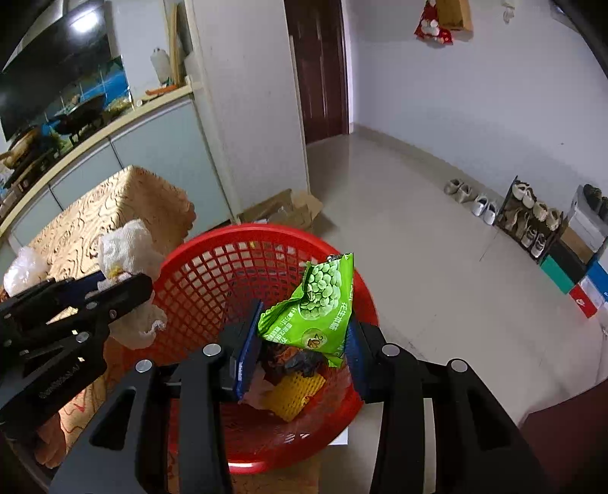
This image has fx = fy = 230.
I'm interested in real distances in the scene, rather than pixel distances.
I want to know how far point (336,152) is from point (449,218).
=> It's about 1.025m.
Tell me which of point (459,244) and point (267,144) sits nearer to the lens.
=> Point (267,144), by the look of it.
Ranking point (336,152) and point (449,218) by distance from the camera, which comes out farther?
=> I think point (336,152).
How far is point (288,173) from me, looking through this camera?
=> The camera is 0.918m from point (288,173).
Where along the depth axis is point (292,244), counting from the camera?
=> I'd estimate 0.209m.
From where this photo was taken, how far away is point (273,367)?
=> Roughly 0.232m.
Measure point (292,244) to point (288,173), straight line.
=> Looks like 0.773m.
